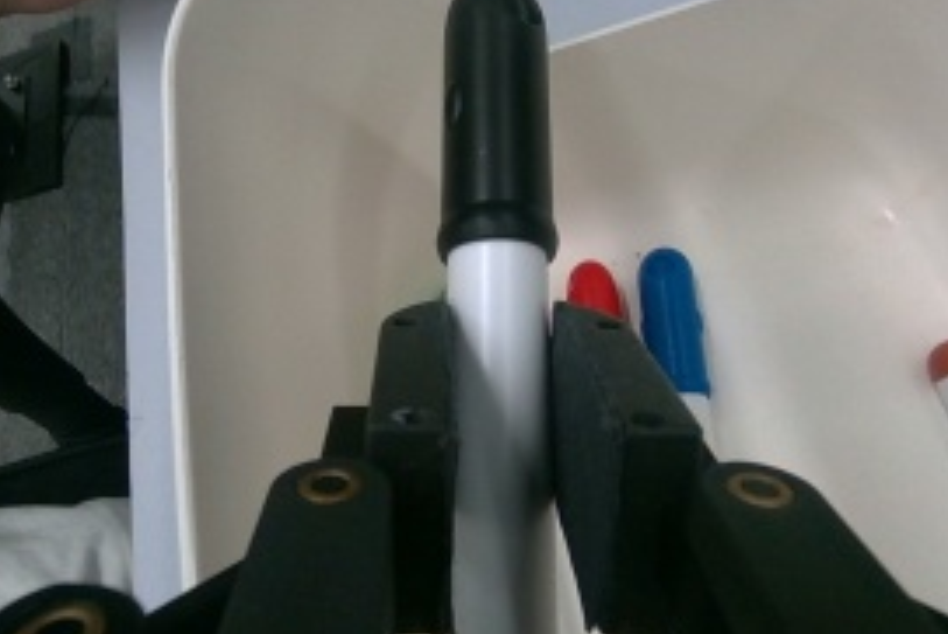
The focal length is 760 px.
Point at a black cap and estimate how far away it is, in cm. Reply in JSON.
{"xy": [494, 113], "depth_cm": 10.9}
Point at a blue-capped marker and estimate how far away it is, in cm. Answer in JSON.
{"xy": [673, 317], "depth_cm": 21.9}
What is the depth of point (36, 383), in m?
0.48
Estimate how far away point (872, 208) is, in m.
0.23
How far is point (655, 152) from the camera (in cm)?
22.5
